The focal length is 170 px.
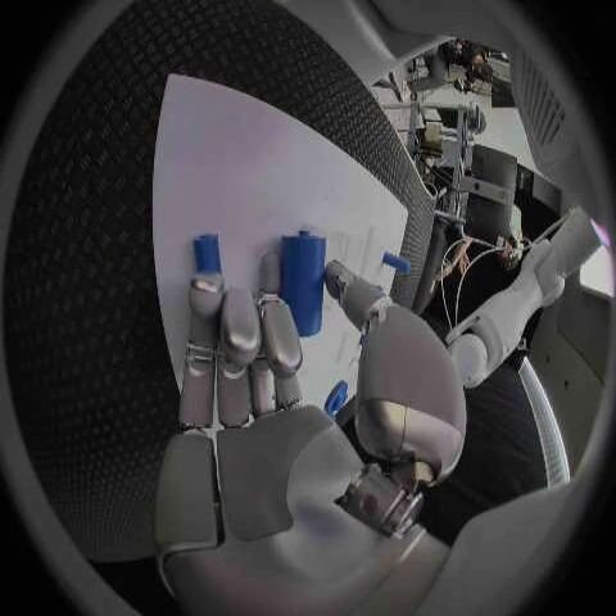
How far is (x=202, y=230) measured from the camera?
0.088 m

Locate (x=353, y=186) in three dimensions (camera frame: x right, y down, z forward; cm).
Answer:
(5.3, -10.2, 16.1)

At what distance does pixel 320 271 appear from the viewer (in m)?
0.127

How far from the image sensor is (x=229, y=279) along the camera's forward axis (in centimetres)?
11.0

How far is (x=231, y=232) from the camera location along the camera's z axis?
10.1 cm

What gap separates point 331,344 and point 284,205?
0.164 m

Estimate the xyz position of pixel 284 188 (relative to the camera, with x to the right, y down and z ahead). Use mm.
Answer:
(-14, -70, 115)

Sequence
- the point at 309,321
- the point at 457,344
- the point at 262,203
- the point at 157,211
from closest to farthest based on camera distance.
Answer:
the point at 157,211 → the point at 262,203 → the point at 309,321 → the point at 457,344

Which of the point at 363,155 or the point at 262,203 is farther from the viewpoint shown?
the point at 363,155

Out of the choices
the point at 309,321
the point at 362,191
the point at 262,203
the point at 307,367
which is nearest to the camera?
the point at 262,203

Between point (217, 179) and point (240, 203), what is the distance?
0.065 ft

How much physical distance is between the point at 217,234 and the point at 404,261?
241 mm

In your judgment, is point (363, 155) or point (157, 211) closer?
point (157, 211)

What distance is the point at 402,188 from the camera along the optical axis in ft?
0.831

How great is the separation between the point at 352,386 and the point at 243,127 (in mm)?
416

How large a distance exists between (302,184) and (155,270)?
0.114m

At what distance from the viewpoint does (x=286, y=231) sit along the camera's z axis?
5.08 inches

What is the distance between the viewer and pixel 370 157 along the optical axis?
170 mm

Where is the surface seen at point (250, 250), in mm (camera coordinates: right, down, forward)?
(-37, -31, 115)

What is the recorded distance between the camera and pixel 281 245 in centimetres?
12.7

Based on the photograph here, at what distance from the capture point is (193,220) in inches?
3.24

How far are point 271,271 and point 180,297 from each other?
63 mm

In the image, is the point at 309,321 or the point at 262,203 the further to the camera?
the point at 309,321
